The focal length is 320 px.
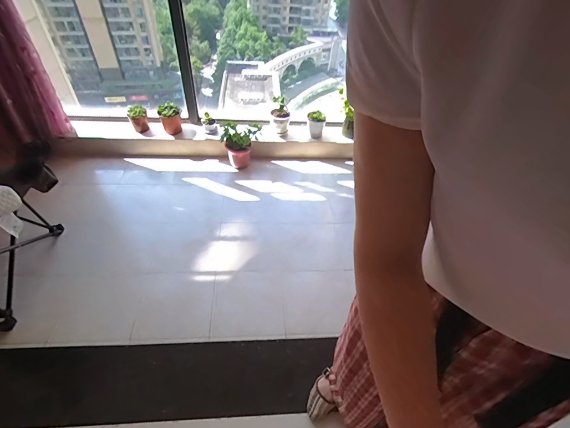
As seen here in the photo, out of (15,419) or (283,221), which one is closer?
(15,419)

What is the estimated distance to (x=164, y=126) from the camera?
78.40 inches

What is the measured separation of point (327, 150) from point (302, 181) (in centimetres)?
33.2

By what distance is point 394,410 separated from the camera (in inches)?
11.99

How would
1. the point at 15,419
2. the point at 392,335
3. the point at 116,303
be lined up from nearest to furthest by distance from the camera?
the point at 392,335 → the point at 15,419 → the point at 116,303

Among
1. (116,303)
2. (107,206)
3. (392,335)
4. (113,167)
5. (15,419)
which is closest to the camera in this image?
(392,335)

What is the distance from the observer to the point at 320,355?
1.181 meters

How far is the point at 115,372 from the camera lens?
3.525 ft

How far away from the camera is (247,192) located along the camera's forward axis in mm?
1797

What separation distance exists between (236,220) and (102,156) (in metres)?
0.875

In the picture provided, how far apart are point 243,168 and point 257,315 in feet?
3.146

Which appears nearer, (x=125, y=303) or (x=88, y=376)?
(x=88, y=376)

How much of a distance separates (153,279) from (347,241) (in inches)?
35.61

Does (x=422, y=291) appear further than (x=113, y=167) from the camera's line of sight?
No

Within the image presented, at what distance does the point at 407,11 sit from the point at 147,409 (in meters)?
1.230

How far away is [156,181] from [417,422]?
1.778m

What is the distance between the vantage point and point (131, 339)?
3.982ft

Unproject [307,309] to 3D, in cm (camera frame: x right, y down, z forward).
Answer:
(9.3, 39.4, 131.4)

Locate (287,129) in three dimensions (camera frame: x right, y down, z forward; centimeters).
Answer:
(1.6, -53.7, 201.1)

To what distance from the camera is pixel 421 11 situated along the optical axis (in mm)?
168

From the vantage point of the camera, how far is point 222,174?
1939 millimetres

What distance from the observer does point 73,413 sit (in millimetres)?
989

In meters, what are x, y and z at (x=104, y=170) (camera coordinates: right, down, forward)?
(-1.015, -0.245, 1.781)
